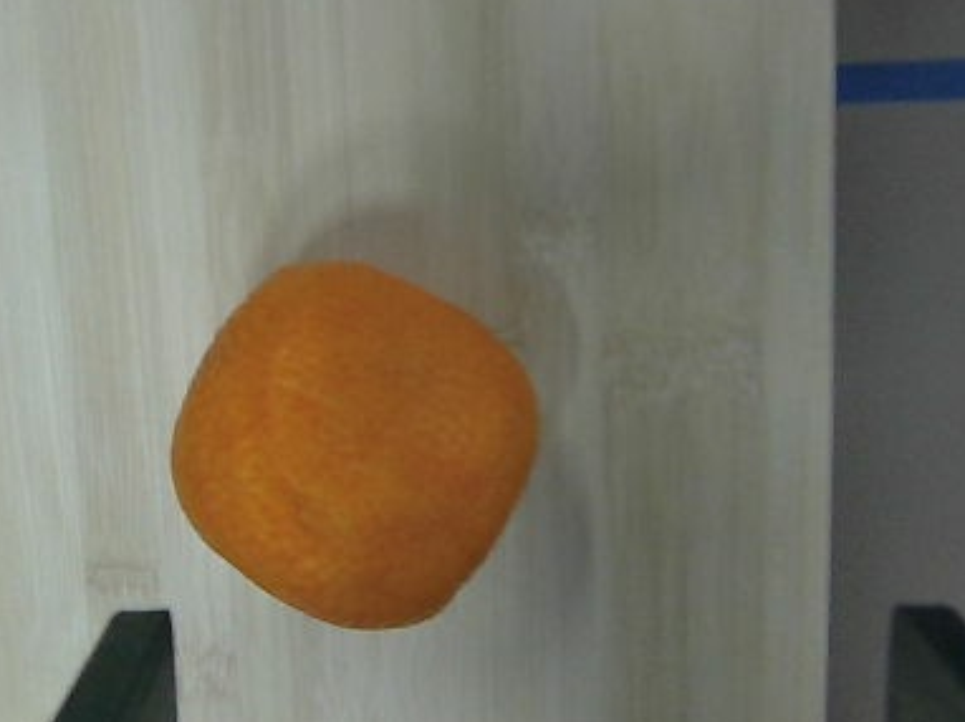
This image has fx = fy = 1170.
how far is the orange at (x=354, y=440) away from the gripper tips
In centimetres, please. roughly 6.7cm
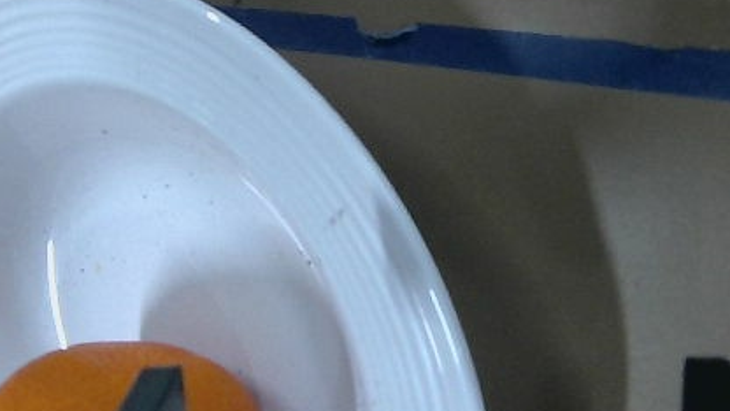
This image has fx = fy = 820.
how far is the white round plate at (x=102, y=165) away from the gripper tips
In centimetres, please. roughly 12.4cm
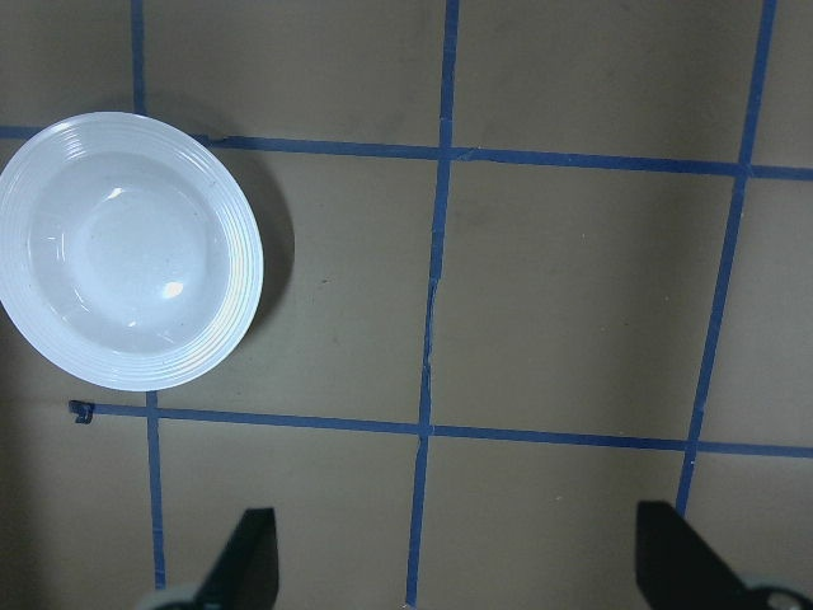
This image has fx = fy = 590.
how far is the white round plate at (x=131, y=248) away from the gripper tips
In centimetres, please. roughly 42.9cm
